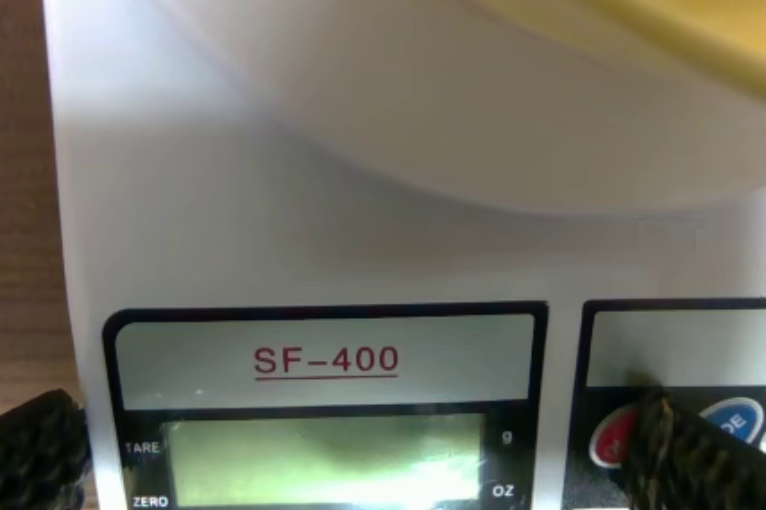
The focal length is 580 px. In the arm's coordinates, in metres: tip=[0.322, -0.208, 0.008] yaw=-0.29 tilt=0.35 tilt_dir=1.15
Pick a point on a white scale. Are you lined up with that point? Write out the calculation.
White scale: pixel (328, 317)
Going straight down, the gripper lands at: (360, 435)
Offset right in the image ≈ -0.005 m
Offset up in the image ≈ 0.021 m
Image right, in the arm's axes = (cos(yaw), sin(yaw)) = (cos(-0.29), sin(-0.29)) = (0.958, -0.286)
Image up, in the arm's axes = (-sin(yaw), cos(yaw)) = (0.286, 0.958)
Move = offset right × image right + offset up × image up = -0.005 × (0.958, -0.286) + 0.021 × (0.286, 0.958) = (0.001, 0.022) m
Target = tip + move = (0.322, -0.208) + (0.001, 0.022) = (0.323, -0.186) m
Length of the move = √(0.001² + 0.022²) = 0.022 m
Lined up (within 0.02 m)? 0.022 ≥ 0.02, so no
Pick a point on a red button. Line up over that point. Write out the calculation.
Red button: pixel (614, 432)
Going straight down, the gripper lands at: (360, 435)
Offset right in the image ≈ 0.041 m
Offset up in the image ≈ 0.001 m
Image right, in the arm's axes = (cos(yaw), sin(yaw)) = (cos(-0.29), sin(-0.29)) = (0.958, -0.286)
Image up, in the arm's axes = (-sin(yaw), cos(yaw)) = (0.286, 0.958)
Move = offset right × image right + offset up × image up = 0.041 × (0.958, -0.286) + 0.001 × (0.286, 0.958) = (0.040, -0.011) m
Target = tip + move = (0.322, -0.208) + (0.040, -0.011) = (0.362, -0.219) m
Length of the move = √(0.040² + (-0.011)²) = 0.041 m
Lined up before moving (within 0.02 m)? 0.041 ≥ 0.02, so no
